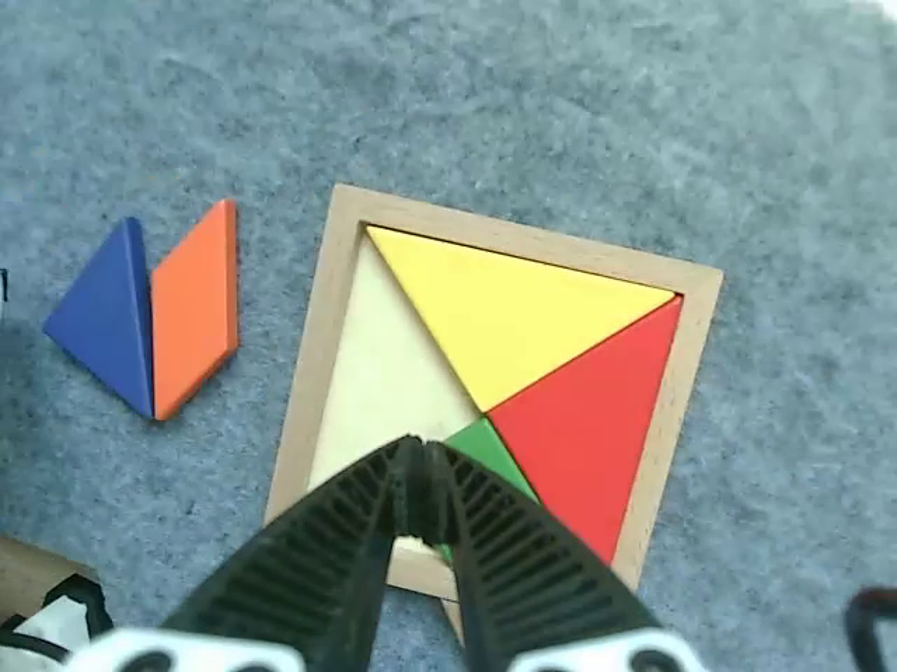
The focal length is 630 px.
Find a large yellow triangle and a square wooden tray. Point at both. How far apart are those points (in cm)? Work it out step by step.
Large yellow triangle: pixel (512, 315), depth: about 19.0 cm
Square wooden tray: pixel (316, 352), depth: about 20.1 cm
Offset across the image: about 6.3 cm
Depth offset = 20.1 - 19.0 = 1.1 cm
Distance = sqrt(offset across the image^2 + depth offset^2) = sqrt(6.3^2 + 1.1^2) = 6.4 cm
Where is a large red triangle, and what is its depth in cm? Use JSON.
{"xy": [589, 412], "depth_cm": 19.1}
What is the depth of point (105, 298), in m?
0.201
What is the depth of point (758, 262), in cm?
19.2
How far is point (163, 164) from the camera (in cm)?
20.5
